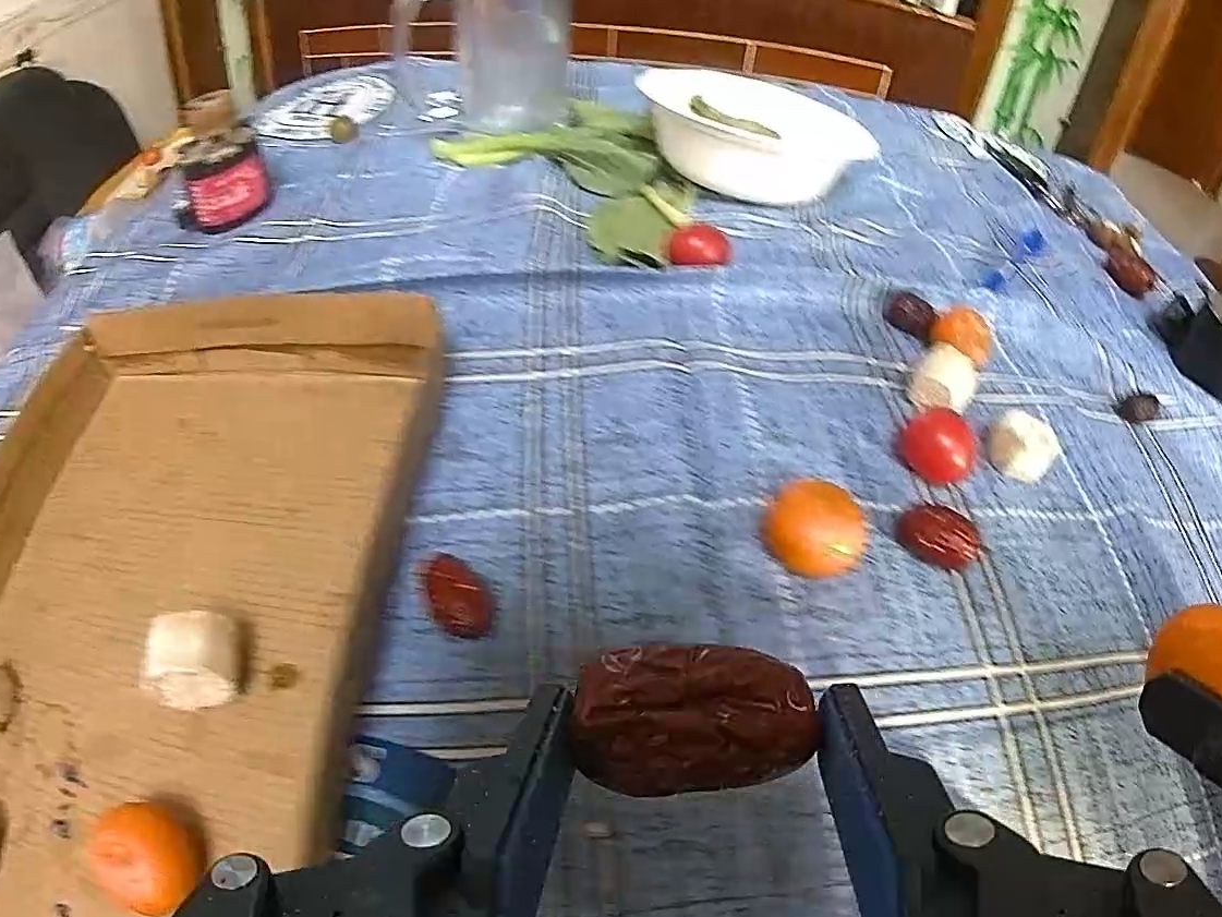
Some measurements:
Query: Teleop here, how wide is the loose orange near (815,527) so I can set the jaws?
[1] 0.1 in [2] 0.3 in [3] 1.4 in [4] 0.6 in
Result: 3
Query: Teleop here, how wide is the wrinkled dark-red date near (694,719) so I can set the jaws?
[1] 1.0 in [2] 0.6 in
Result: 1
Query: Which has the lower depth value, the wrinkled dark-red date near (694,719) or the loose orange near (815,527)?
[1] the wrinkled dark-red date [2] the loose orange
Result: 1
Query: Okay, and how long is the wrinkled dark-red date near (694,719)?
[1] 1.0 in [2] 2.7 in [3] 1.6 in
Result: 3
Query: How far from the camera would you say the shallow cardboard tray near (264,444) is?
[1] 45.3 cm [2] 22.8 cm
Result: 2
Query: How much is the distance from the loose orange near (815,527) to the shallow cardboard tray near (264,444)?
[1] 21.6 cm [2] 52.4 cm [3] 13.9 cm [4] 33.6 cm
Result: 1
